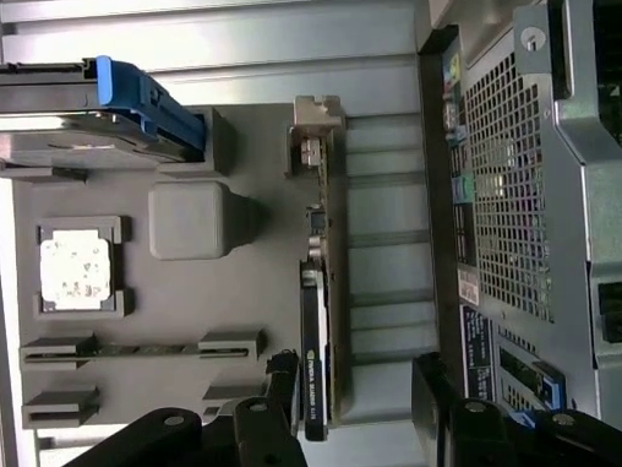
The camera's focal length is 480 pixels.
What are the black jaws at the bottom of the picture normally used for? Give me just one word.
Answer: Gripping
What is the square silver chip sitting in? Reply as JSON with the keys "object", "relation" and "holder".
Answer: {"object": "square silver chip", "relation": "in", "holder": "dark square holder on the grey board"}
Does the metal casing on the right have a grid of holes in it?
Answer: Yes, it has a mesh panel.
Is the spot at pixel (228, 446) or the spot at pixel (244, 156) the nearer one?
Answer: the spot at pixel (228, 446)
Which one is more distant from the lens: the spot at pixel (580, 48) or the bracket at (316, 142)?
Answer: the bracket at (316, 142)
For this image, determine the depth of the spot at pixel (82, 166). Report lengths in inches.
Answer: 11.2 inches
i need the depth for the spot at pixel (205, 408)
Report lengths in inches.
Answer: 12.1 inches
